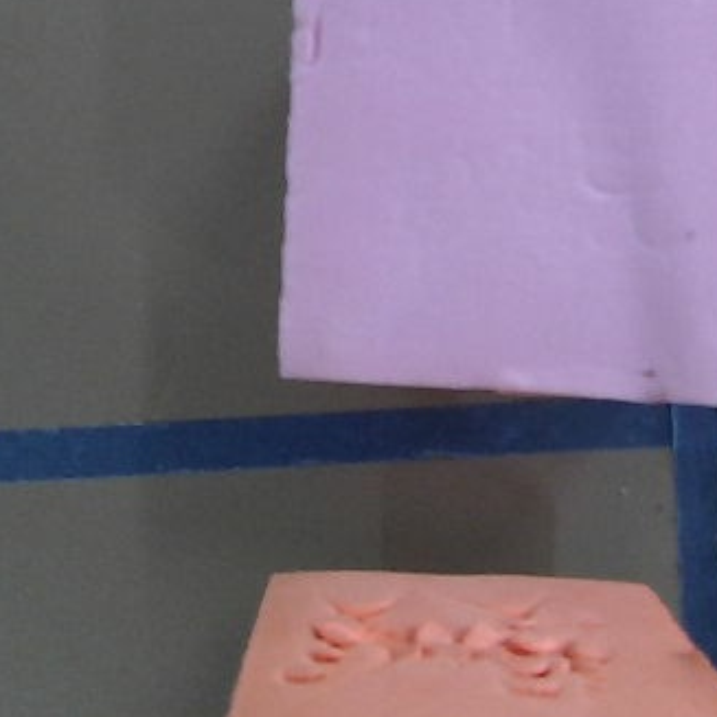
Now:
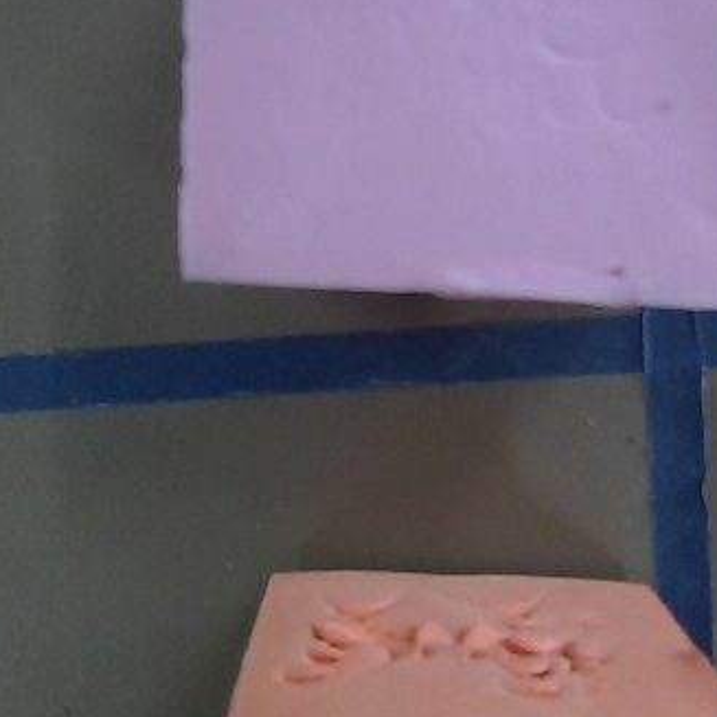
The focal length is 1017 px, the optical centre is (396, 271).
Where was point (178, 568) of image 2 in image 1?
[250, 621]
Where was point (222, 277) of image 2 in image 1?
[314, 376]
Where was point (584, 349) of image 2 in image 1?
[618, 425]
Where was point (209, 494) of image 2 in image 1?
[278, 553]
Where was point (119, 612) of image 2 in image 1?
[196, 660]
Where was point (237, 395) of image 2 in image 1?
[305, 464]
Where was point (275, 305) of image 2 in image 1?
[340, 383]
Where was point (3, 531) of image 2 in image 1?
[93, 584]
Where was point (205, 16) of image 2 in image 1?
[304, 159]
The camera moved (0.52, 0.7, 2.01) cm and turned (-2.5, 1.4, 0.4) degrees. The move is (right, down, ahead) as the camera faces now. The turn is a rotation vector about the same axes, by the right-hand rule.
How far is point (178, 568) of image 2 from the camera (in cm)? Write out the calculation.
Match in image 1: (250, 621)
Lens distortion: small
Corrected for the turn = (250, 621) rotated by (2.5, -1.4, -0.4) degrees = (229, 574)
Shift in x = 229 - 178 = 51 px
Pixels from centre = 229 - 396 = -167 px
Depth = (focal length · move right - pixels from centre · move ahead) / shift = (1017 · 0.52 - (-167) · 2.01) / 51 = (528.84 - (-335.67)) / 51 = 864.51 / 51 = 17.0 cm
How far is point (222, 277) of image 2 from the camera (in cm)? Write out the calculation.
Match in image 1: (314, 376)
Lens distortion: small
Corrected for the turn = (314, 376) rotated by (2.5, -1.4, -0.4) degrees = (290, 332)
Shift in x = 290 - 222 = 68 px
Pixels from centre = 290 - 396 = -106 px
Depth = (focal length · move right - pixels from centre · move ahead) / shift = (1017 · 0.52 - (-106) · 2.01) / 68 = (528.84 - (-213.06)) / 68 = 741.9 / 68 = 10.9 cm
